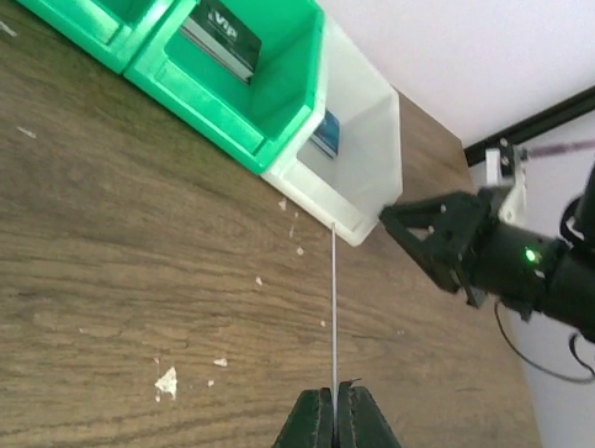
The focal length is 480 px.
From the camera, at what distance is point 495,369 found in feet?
2.10

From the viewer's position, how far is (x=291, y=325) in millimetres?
388

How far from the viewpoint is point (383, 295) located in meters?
0.50

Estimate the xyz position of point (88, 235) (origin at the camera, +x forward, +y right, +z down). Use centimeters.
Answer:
(29.3, -12.3, 0.7)

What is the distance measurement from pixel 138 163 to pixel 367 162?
227mm

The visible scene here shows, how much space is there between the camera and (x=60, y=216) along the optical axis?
0.935 feet

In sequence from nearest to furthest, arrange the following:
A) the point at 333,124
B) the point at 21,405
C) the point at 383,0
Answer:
the point at 21,405, the point at 333,124, the point at 383,0

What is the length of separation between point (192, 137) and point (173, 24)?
0.09 m

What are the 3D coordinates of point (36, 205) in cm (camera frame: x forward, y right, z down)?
(27.8, -14.4, -1.0)

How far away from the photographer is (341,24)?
2.056 feet

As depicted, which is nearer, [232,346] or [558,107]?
[232,346]

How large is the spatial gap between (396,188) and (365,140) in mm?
91

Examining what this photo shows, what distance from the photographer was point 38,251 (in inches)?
10.59

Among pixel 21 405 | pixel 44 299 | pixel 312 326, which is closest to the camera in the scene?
pixel 21 405

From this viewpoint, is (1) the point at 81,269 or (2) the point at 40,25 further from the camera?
(2) the point at 40,25

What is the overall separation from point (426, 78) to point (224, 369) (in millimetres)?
573

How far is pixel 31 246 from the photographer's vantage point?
267 mm

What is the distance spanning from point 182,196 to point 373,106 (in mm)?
262

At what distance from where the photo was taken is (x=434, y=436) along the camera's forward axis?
475 mm

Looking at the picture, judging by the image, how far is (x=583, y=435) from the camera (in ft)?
2.20

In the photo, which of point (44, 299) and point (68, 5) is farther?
point (68, 5)

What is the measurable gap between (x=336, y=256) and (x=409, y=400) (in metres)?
0.16

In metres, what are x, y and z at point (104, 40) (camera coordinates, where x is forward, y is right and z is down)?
(0.318, -0.122, -0.116)
